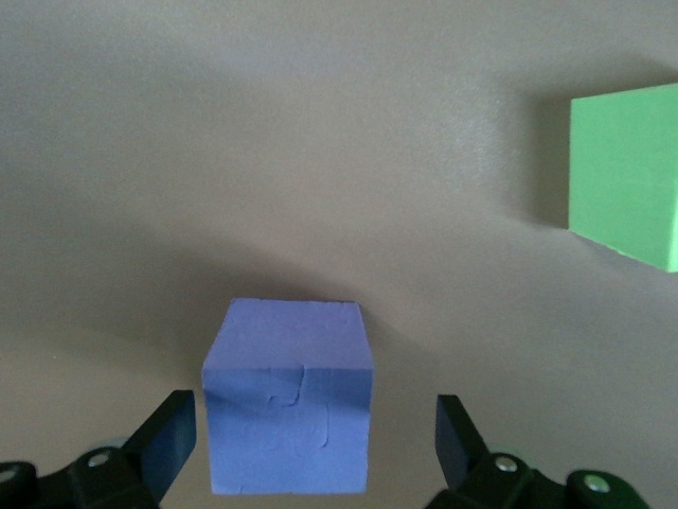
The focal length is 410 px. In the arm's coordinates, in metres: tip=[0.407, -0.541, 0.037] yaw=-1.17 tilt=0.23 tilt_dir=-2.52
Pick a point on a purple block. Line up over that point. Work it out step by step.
Purple block: pixel (288, 398)
Where the gripper would land: (316, 414)
Offset right in the picture ≈ -0.008 m
Offset up in the picture ≈ 0.022 m
Picture right, in the arm's axes = (cos(yaw), sin(yaw)) = (cos(-1.17), sin(-1.17)) = (0.390, -0.921)
Picture up, in the arm's axes = (-sin(yaw), cos(yaw)) = (0.921, 0.390)
Move = offset right * picture right + offset up * picture up = -0.008 * (0.390, -0.921) + 0.022 * (0.921, 0.390) = (0.017, 0.016) m
Goal = tip + move = (0.407, -0.541) + (0.017, 0.016) = (0.424, -0.525) m
Length of the move = sqrt(0.017^2 + 0.016^2) = 0.023 m
Lined up before moving (within 0.02 m)? 0.023 >= 0.02, so no
